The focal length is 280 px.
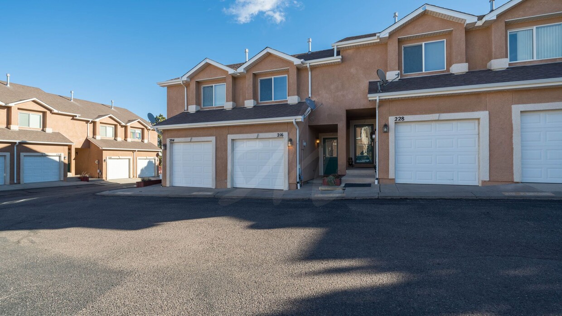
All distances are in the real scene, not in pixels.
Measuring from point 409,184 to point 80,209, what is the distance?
39.6 ft

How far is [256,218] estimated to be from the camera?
7.26 m

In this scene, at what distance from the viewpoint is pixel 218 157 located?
14.0 metres

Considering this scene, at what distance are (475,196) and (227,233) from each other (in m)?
7.45

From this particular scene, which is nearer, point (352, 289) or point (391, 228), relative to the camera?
point (352, 289)

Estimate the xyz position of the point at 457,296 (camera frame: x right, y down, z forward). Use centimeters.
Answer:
(199, 156, 314)

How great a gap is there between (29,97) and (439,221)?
30166 mm

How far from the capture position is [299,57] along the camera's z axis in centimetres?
1645

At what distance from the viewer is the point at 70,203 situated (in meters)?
10.9

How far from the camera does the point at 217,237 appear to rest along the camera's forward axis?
5.74 m

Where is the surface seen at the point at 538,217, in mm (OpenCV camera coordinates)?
(5630, 1305, 6086)

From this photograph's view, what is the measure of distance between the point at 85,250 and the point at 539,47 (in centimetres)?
1621

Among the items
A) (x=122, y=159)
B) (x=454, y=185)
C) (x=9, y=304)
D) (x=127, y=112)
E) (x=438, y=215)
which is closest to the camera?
(x=9, y=304)

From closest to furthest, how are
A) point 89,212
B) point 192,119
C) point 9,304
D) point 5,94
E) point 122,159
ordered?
point 9,304
point 89,212
point 192,119
point 5,94
point 122,159

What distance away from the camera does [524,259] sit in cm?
405

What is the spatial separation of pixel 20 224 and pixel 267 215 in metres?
6.58

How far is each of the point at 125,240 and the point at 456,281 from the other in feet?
19.1

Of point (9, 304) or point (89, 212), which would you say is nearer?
point (9, 304)

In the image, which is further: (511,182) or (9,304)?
(511,182)

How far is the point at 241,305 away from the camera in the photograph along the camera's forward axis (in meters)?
3.09

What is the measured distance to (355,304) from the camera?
9.93 feet

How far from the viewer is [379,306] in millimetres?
2979

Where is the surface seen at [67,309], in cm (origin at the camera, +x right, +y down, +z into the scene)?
(-238, 170, 310)
